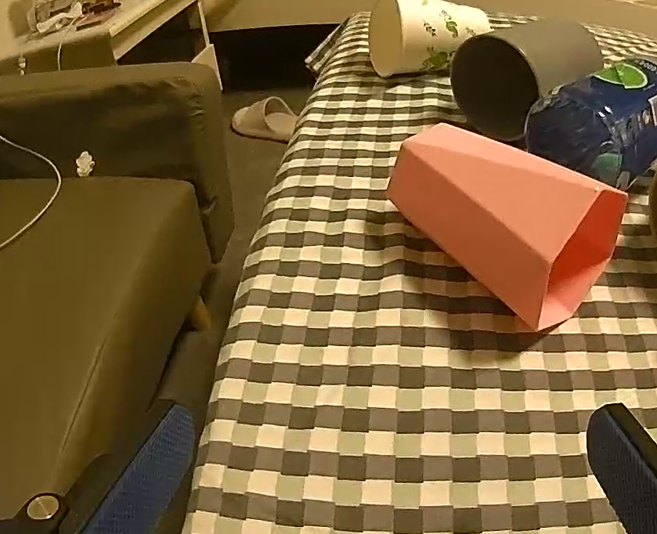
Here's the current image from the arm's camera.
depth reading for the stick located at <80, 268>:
Not in the image
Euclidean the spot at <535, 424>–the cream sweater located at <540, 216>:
Not visible
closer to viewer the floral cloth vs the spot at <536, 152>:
Not in this picture
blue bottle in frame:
Yes
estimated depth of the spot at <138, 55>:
40.5 inches
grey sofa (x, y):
<16, 282>
